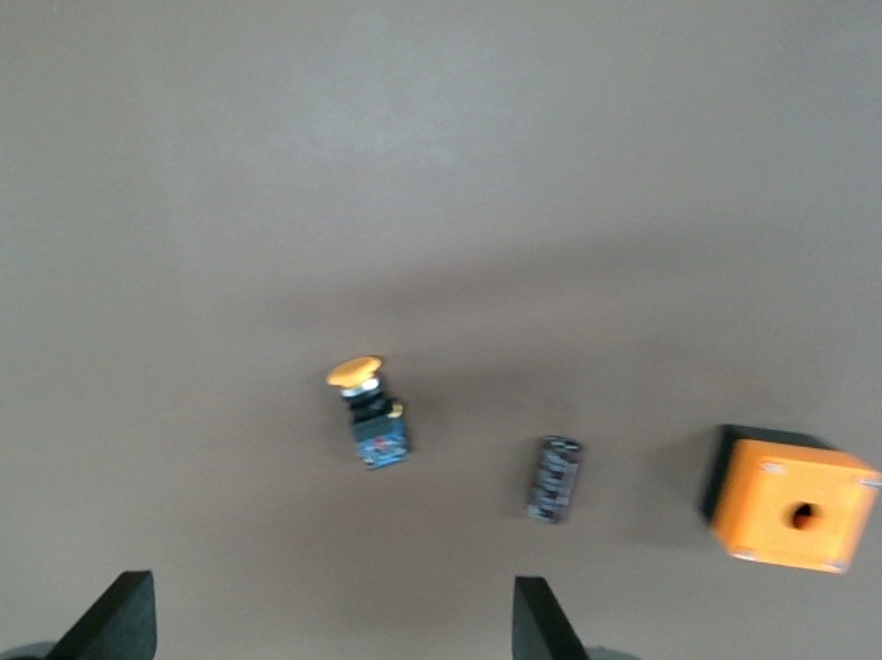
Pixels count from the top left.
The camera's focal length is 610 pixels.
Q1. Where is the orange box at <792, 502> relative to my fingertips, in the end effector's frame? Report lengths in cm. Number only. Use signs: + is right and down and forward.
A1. 28.8, 5.8, 23.3

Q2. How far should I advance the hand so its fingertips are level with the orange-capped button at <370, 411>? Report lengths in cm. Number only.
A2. 28.7

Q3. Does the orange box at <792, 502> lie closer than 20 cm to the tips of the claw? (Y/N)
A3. N

